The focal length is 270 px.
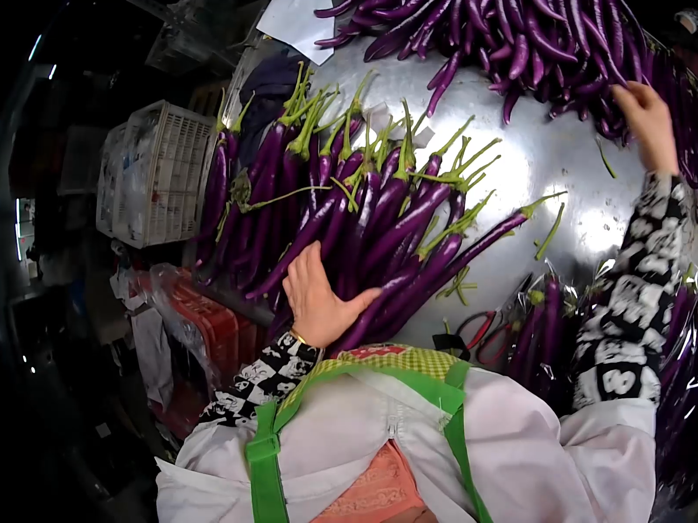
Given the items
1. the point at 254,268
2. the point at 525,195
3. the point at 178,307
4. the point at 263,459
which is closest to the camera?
the point at 263,459

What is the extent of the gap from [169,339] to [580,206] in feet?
4.20

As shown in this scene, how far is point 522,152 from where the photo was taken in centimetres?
37.9

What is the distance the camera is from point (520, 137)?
37.5 cm

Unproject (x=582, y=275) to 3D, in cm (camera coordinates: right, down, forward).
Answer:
(46.5, 3.0, 38.6)

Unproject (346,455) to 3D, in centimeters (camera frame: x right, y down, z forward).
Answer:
(-0.6, 14.1, 15.8)

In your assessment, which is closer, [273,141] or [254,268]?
[273,141]

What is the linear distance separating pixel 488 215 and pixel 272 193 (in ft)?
1.23

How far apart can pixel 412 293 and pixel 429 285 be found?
3.5 centimetres

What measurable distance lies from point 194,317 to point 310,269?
40.2cm

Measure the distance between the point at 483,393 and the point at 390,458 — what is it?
107 millimetres

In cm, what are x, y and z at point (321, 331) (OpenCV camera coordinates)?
(-3.9, 9.7, 36.7)

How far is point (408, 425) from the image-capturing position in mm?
181

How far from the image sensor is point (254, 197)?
1.519 feet

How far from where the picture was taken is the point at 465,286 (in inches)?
17.19

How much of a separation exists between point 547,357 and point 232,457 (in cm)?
44.3

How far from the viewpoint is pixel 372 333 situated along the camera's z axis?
1.418 feet

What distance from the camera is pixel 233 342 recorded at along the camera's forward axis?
67.0 centimetres

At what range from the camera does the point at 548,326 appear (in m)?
0.33

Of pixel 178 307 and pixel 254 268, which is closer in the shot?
pixel 254 268

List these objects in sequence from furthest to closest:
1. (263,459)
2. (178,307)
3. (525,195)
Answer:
(178,307) → (525,195) → (263,459)

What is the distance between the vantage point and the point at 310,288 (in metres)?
0.38

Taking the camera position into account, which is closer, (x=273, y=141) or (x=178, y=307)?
(x=273, y=141)
